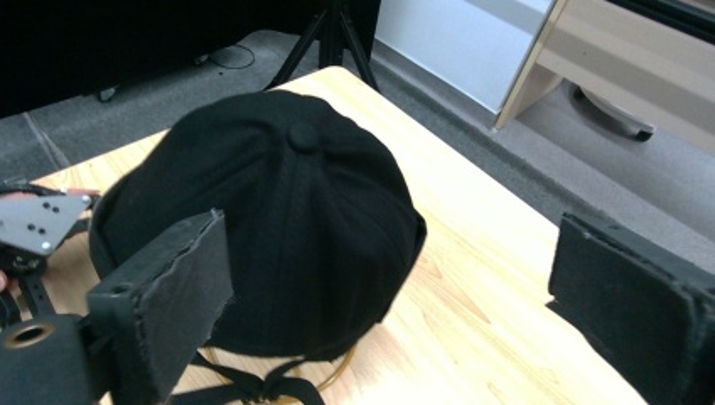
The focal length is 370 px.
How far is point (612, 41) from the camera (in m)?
1.14
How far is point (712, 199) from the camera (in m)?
1.46
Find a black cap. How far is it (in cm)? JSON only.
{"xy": [263, 157], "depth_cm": 17.5}
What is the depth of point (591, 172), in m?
1.48
